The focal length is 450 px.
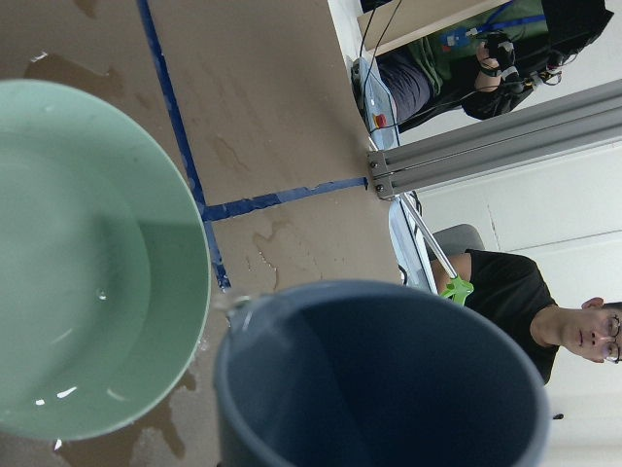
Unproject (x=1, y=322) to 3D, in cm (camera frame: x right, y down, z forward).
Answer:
(-10.8, 3.1, 15.6)

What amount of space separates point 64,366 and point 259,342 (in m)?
0.091

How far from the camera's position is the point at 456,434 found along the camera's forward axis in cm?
12.9

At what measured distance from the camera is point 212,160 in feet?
0.998

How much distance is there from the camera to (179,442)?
224 millimetres

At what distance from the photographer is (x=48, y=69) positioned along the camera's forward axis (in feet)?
0.672

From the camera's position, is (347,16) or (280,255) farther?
(347,16)

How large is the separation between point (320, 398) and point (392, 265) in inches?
19.15

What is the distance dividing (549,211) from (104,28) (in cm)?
242.4

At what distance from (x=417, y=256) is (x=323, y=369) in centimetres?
97.3

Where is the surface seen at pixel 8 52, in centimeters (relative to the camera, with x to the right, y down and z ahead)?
(-12.9, -7.6, 18.9)

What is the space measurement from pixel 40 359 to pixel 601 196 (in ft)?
8.279

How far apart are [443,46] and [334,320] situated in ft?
4.996

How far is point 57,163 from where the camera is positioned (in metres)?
0.185

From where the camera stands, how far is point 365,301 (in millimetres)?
139

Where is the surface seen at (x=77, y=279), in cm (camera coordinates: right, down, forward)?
(-9.7, 2.0, 18.6)

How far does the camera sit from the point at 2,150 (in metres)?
0.165

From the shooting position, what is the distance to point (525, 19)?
1439 millimetres

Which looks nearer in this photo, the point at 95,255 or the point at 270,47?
the point at 95,255

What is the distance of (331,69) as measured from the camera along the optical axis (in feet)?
1.895

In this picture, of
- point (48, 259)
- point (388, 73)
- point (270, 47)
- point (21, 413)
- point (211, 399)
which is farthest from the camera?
point (388, 73)

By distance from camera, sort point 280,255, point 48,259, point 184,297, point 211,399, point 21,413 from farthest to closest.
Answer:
point 280,255, point 211,399, point 184,297, point 48,259, point 21,413

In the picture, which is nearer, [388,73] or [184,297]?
[184,297]
